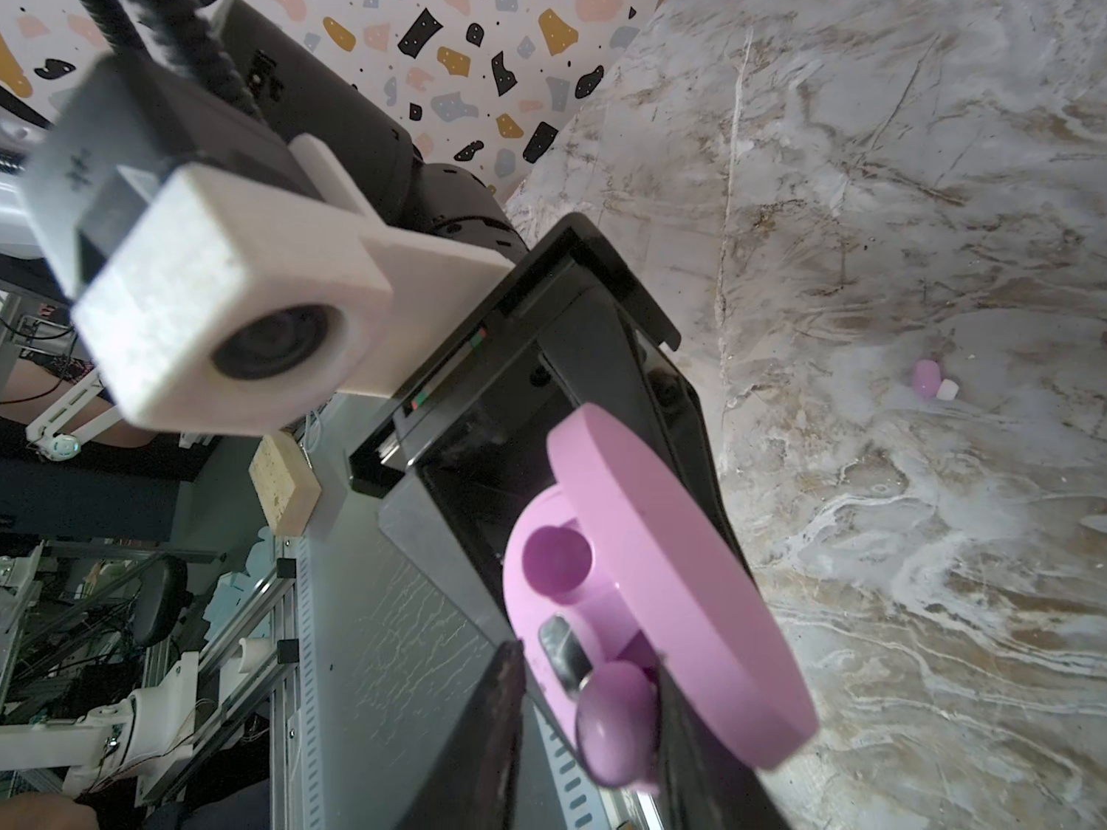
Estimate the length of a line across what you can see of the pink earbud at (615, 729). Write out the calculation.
Physical span: about 2.3 cm
Edge pixels: (613, 787), (619, 661)
Span in pixels = sqrt((619 - 613)^2 + (787 - 661)^2) = 126 px
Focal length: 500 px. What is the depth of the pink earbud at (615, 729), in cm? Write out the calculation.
Depth = focal length * physical span / span in pixels = 500 * 2.3 / 126 = 9.1 cm
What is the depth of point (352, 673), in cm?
58.0
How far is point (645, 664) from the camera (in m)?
0.093
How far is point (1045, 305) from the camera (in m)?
0.286
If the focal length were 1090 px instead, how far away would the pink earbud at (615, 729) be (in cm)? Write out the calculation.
Depth = focal length * physical span / span in pixels = 1090 * 2.3 / 126 = 19.9 cm
